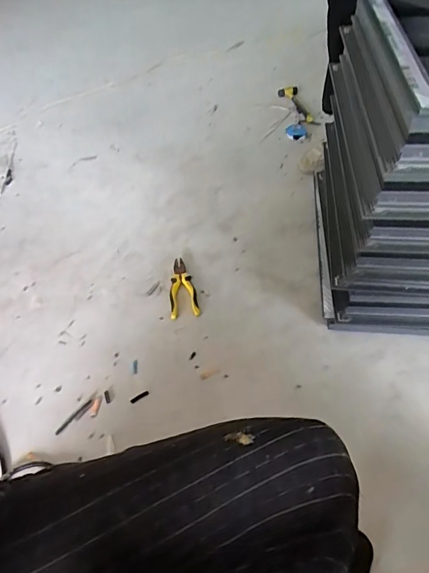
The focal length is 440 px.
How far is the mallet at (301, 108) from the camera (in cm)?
175.7
